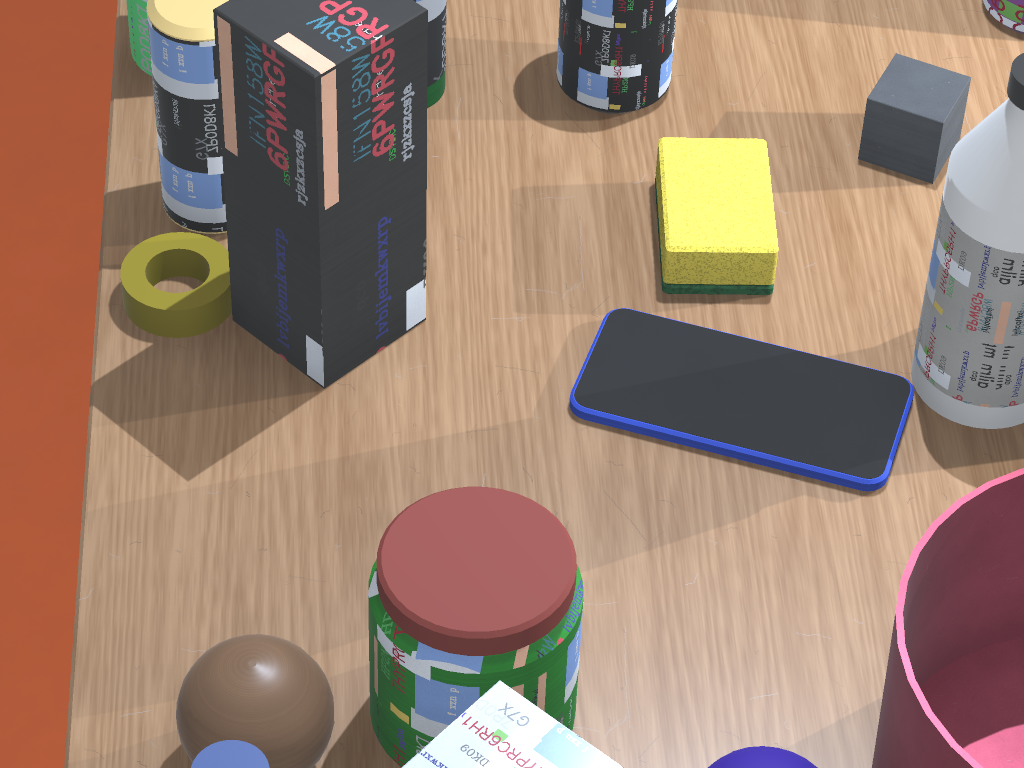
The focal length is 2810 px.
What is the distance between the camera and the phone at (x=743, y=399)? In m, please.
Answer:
About 1.36 m from the camera.
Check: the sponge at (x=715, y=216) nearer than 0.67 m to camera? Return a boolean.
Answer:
False
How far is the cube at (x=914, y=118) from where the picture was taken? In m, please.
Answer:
That's 1.46 m.
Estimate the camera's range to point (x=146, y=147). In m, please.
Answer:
It's roughly 1.49 m from the lens.
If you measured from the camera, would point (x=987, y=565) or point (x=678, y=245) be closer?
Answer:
That would be point (x=987, y=565).
